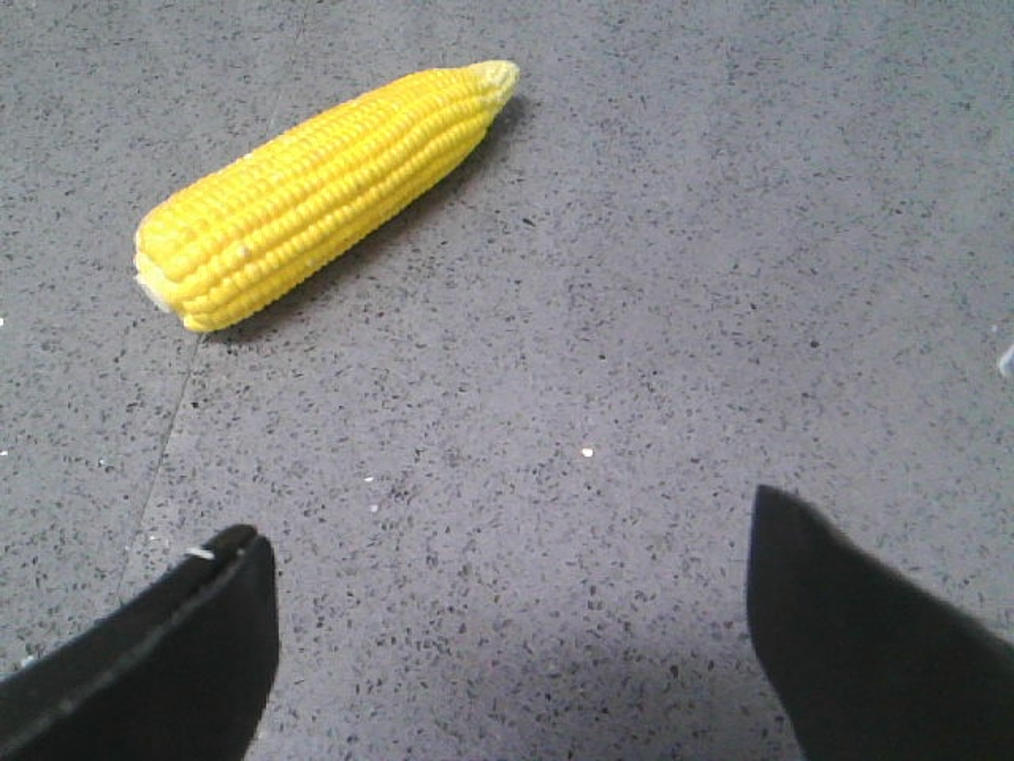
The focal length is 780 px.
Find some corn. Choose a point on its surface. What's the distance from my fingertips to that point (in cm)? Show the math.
Where the fingertips would meet: pixel (522, 576), depth ≈ 11.7 cm
Corn: pixel (241, 237), depth ≈ 27.3 cm
Ahead = object depth - fingertip depth = 27.3 - 11.7 = 15.6 cm
Right of the fingertips ≈ -9.4 cm
Down from the fingertips ≈ -7.5 cm
Total distance = √(ahead² + right² + down²) = √(15.6² + (-9.4)² + (-7.5)²) = 19.7 cm
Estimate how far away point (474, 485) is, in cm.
26.8
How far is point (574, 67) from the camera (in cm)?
39.2
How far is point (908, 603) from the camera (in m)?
0.09
